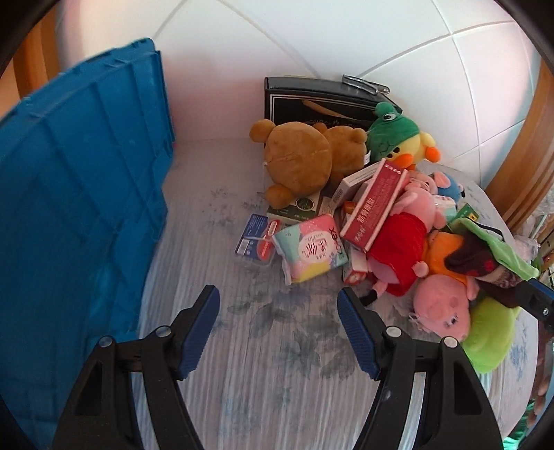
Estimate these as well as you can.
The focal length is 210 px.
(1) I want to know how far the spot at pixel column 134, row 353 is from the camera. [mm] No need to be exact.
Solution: 61
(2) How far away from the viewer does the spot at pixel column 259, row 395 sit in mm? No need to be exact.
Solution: 217
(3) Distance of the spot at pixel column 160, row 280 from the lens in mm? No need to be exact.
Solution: 292
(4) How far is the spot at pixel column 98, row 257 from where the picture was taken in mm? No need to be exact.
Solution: 145
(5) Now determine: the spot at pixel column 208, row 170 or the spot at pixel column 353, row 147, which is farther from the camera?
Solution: spot at pixel column 208, row 170
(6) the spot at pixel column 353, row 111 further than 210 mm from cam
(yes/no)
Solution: Yes
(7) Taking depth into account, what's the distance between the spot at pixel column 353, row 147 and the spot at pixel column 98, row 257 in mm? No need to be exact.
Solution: 375
